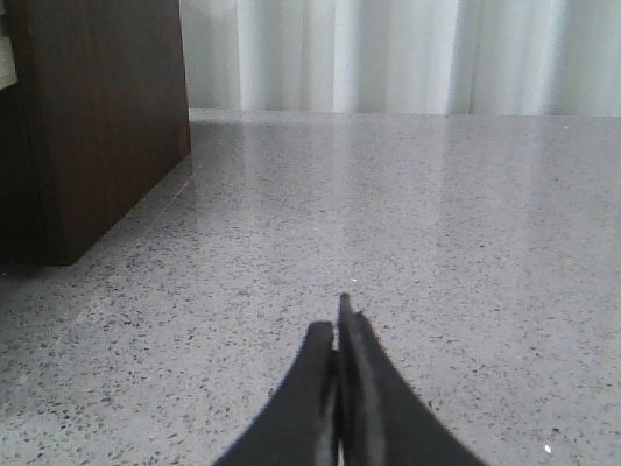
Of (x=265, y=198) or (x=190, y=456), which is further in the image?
(x=265, y=198)

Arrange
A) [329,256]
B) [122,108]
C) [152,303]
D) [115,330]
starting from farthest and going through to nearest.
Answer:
[122,108], [329,256], [152,303], [115,330]

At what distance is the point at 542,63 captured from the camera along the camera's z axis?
73.3 cm

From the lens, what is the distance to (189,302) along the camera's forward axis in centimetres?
32.6

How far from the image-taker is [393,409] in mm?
80

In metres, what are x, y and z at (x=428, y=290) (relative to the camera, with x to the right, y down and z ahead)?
(0.069, 0.034, 0.335)

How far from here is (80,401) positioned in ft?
0.834

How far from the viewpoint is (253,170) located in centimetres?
53.8

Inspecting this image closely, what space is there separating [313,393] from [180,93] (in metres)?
0.495

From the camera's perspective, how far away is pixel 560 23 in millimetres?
708

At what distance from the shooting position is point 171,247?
1.273 ft

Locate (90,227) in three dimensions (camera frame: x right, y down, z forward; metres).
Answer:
(-0.144, -0.004, 0.384)

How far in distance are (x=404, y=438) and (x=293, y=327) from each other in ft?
0.757

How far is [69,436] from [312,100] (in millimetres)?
603

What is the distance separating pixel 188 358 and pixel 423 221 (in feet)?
0.712

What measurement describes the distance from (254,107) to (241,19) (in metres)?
0.115

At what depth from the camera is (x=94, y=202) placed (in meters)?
0.387

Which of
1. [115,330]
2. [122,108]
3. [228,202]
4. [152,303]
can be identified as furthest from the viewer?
[228,202]

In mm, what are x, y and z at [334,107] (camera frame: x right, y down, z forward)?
(33, -171, 773)

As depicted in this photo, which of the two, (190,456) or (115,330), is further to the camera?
(115,330)

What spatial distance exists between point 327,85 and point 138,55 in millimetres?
361

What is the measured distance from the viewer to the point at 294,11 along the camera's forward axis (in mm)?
718

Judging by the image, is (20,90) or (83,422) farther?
(20,90)
